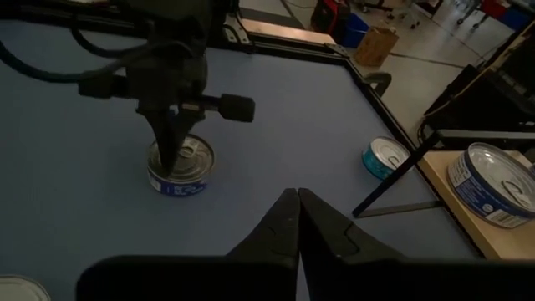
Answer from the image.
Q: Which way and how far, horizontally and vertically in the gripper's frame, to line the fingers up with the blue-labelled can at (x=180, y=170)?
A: Left: 0.121 metres, then down: 0.085 metres
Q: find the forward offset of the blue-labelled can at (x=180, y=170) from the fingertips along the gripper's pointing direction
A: About 0.215 metres
